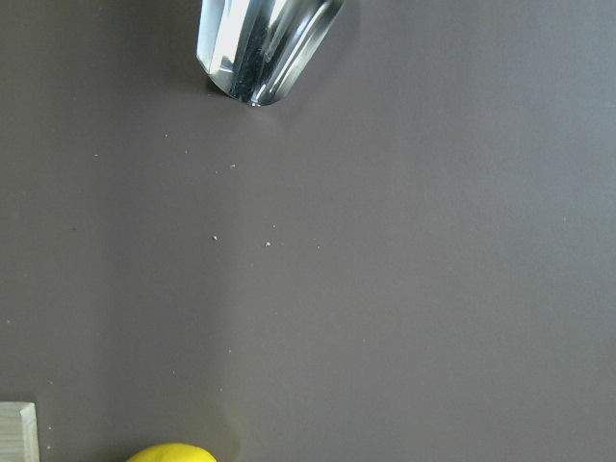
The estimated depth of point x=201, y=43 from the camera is 0.304 m.
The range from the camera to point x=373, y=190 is 0.335 m.
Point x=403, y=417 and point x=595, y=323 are 0.165 m apart.
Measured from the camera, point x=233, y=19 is 0.302 m away.
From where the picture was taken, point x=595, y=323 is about 0.343 m away.
